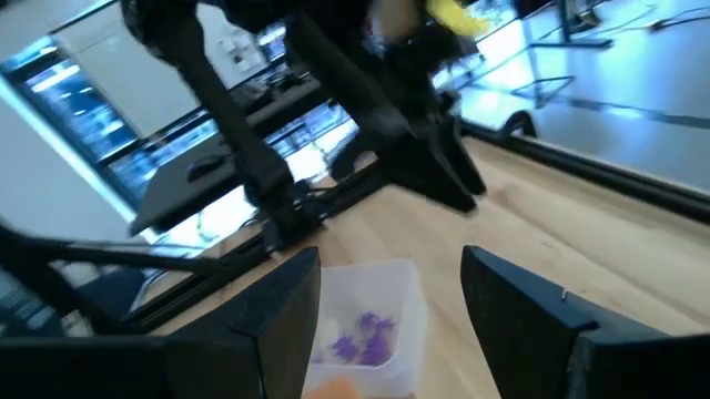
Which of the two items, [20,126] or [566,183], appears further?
[20,126]

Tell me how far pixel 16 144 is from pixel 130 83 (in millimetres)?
1010

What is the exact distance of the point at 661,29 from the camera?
2.444 meters

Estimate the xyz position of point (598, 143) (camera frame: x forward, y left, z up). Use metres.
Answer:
(1.817, -1.202, 0.281)

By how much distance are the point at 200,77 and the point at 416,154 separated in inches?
15.23

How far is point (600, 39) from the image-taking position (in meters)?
2.668

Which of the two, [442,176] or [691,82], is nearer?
[442,176]

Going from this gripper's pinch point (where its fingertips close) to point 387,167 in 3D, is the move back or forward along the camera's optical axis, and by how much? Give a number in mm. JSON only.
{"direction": "forward", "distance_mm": 160}

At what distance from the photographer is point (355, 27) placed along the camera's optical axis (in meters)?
0.262

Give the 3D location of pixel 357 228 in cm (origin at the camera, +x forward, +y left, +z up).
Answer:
(59.8, 0.7, -5.0)

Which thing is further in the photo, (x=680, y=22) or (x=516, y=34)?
(x=516, y=34)

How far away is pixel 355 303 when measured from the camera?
463 millimetres

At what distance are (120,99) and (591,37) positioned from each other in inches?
142.19

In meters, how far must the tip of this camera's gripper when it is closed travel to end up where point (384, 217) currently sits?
0.482

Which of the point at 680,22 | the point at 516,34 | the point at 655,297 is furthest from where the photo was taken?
the point at 516,34

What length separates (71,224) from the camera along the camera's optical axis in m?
2.902

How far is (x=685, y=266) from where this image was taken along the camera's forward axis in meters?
0.319

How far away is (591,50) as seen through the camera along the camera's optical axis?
104.18 inches

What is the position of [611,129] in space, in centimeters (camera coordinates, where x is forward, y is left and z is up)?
(185.5, -129.7, 36.2)

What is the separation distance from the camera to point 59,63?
2734 millimetres

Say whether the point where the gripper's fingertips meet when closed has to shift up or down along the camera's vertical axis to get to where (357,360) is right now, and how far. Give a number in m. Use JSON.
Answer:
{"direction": "down", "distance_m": 0.158}

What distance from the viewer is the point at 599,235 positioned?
38.4 cm

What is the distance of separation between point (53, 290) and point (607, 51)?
3207 mm

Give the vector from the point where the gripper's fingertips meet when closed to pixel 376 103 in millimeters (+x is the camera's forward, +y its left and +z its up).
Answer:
(122, 1, 80)

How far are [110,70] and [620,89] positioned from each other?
333.8 cm

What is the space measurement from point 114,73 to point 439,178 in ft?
9.947

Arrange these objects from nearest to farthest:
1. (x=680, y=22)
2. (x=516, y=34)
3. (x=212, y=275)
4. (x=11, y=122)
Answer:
(x=212, y=275)
(x=680, y=22)
(x=11, y=122)
(x=516, y=34)
